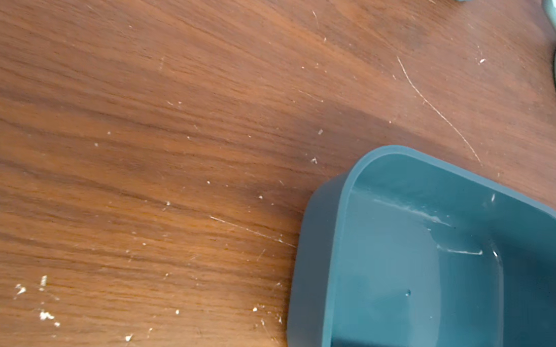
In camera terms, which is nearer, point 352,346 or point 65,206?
point 65,206

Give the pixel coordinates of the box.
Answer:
(312, 259)

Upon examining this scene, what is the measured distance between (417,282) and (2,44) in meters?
0.337

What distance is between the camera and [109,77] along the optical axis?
0.211m

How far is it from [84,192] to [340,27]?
0.787 ft

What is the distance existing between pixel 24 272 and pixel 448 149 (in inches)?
13.92

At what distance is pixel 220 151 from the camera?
9.36 inches

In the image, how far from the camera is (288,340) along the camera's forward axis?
0.743 feet

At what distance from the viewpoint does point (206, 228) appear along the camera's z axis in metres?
0.227

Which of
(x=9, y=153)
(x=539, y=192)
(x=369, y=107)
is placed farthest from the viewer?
(x=539, y=192)

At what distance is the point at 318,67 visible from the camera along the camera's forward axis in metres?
0.286

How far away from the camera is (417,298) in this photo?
29.7 cm

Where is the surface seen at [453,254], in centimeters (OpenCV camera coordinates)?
(15.9, 6.9, 32.4)

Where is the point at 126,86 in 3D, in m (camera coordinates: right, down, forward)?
(-0.099, -0.052, 0.215)

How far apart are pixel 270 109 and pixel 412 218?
6.08 inches

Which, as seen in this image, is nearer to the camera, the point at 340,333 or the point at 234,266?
the point at 234,266

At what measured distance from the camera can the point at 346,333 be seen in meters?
0.261

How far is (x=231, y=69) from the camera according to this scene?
0.250 m
